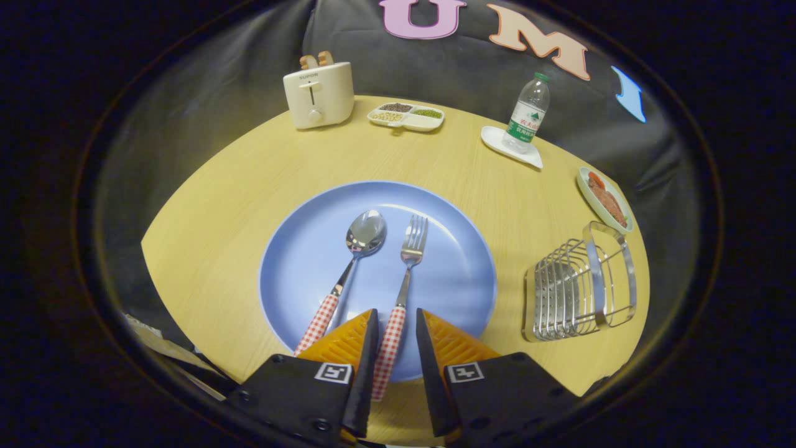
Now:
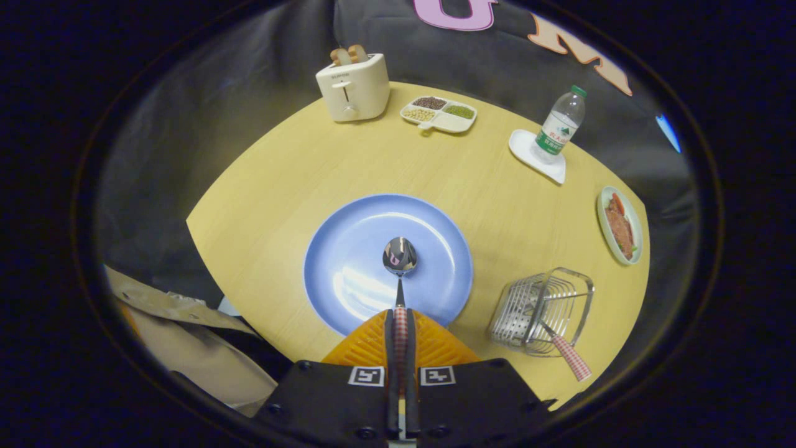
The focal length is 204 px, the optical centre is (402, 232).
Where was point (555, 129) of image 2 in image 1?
[524, 115]
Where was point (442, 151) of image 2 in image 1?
[416, 146]
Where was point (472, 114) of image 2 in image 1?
[440, 115]
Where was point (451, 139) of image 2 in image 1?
[423, 137]
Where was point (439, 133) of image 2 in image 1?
[410, 132]
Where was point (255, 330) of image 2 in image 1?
[216, 368]
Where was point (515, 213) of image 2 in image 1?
[508, 198]
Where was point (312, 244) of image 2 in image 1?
[270, 248]
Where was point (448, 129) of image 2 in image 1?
[419, 126]
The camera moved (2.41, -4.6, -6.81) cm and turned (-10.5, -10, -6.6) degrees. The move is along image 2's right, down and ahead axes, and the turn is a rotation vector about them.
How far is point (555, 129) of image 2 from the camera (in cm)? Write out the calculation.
In image 1: (524, 115)
Lens distortion: too large to triangulate
Depth ~ 24.5 cm
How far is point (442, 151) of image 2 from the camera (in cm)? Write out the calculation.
In image 1: (416, 146)
Lens distortion: too large to triangulate
Depth ~ 34.5 cm
